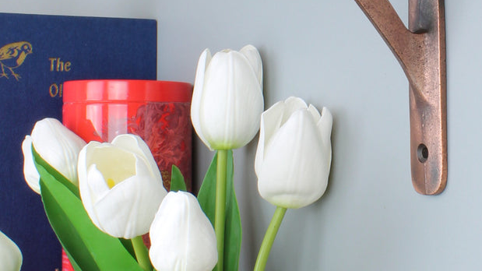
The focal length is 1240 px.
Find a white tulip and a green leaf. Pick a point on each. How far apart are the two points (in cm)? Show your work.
White tulip: pixel (293, 153), depth ≈ 52.5 cm
Green leaf: pixel (80, 228), depth ≈ 55.1 cm
Offset across the image ≈ 10.2 cm
Depth offset = 55.1 − 52.5 = 2.6 cm
Distance = √(offset across the image² + depth offset²) = √(10.2² + 2.6²) = 10.5 cm
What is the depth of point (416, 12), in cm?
52.7
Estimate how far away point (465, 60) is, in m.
0.51
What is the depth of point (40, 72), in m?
0.68
